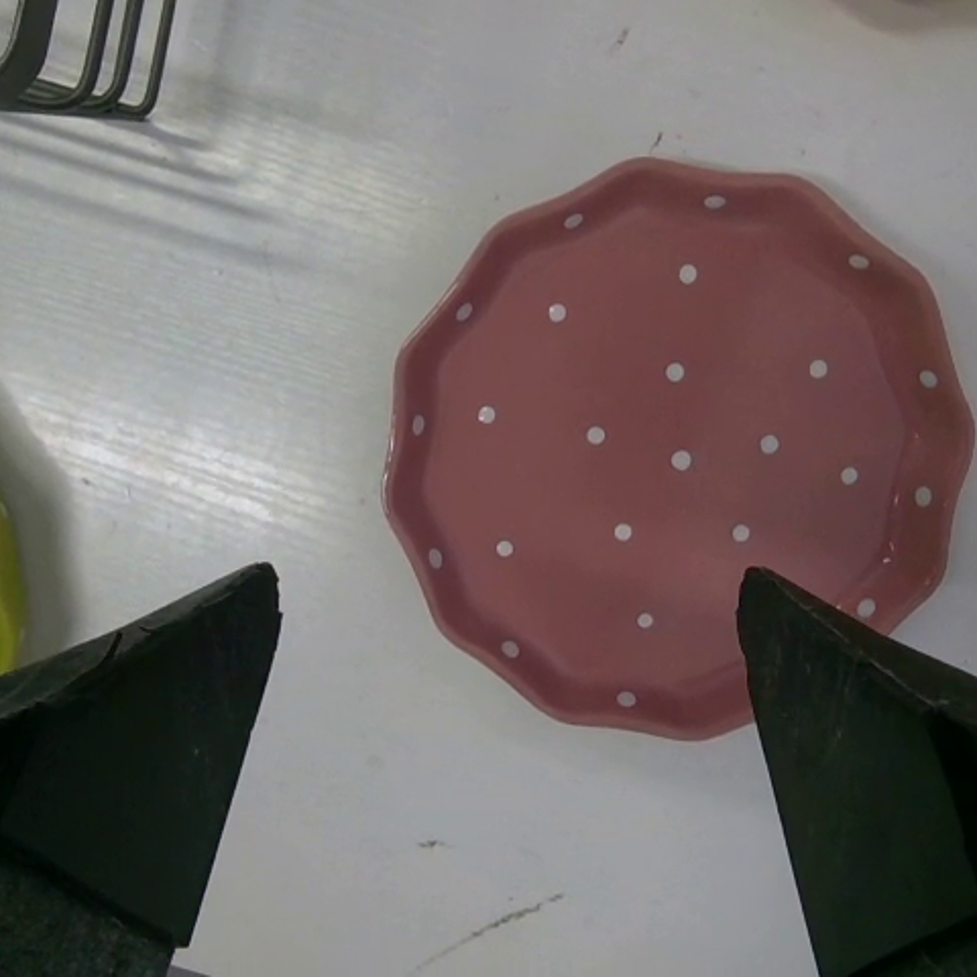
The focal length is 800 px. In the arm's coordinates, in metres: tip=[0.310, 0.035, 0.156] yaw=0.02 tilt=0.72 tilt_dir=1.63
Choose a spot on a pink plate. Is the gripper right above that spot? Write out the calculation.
Pink plate: pixel (680, 438)
Where the gripper would land: (538, 475)
Offset right in the image ≈ 0.050 m
Offset up in the image ≈ 0.013 m
Image right, in the arm's axes = (cos(yaw), sin(yaw)) = (cos(0.02), sin(0.02)) = (1.000, 0.020)
Image up, in the arm's axes = (-sin(yaw), cos(yaw)) = (-0.020, 1.000)
Move = offset right · image right + offset up · image up = 0.050 · (1.000, 0.020) + 0.013 · (-0.020, 1.000) = (0.050, 0.014) m
Target = tip + move = (0.310, 0.035) + (0.050, 0.014) = (0.360, 0.049) m
Distance to move = √(0.050² + 0.014²) = 0.052 m
Lined up (within 0.02 m)? 0.052 ≥ 0.02, so no
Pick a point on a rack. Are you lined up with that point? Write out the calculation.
Rack: pixel (29, 62)
Where the gripper would land: (538, 475)
Offset right in the image ≈ -0.108 m
Offset up in the image ≈ 0.107 m
Image right, in the arm's axes = (cos(yaw), sin(yaw)) = (cos(0.02), sin(0.02)) = (1.000, 0.020)
Image up, in the arm's axes = (-sin(yaw), cos(yaw)) = (-0.020, 1.000)
Move = offset right · image right + offset up · image up = -0.108 · (1.000, 0.020) + 0.107 · (-0.020, 1.000) = (-0.110, 0.105) m
Target = tip + move = (0.310, 0.035) + (-0.110, 0.105) = (0.200, 0.140) m
Distance to move = √((-0.110)² + 0.105²) = 0.152 m
Lined up (within 0.02 m)? 0.152 ≥ 0.02, so no
